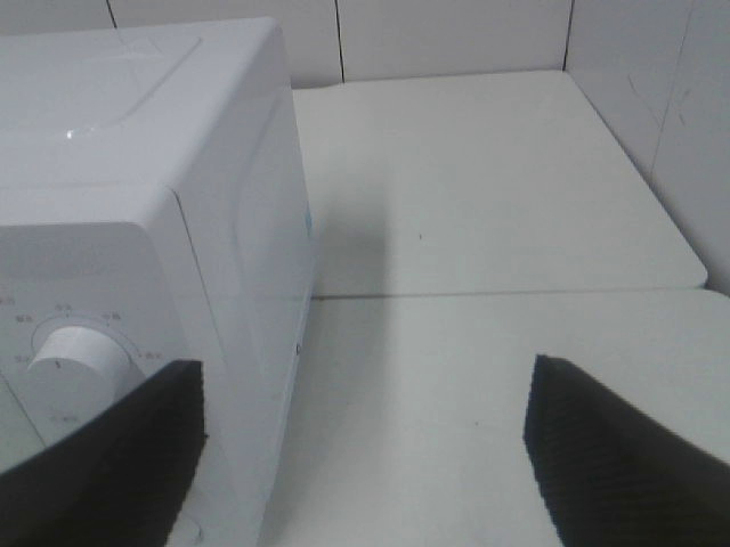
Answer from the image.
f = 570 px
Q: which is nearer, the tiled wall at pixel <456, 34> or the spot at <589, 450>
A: The spot at <589, 450>.
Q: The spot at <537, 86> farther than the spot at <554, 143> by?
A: 18.9 centimeters.
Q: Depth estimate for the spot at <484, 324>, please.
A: 52.5 centimeters.
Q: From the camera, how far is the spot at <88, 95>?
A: 33.7 centimeters.
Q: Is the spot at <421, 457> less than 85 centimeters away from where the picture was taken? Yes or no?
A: Yes.
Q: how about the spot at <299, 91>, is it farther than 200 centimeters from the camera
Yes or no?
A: No.
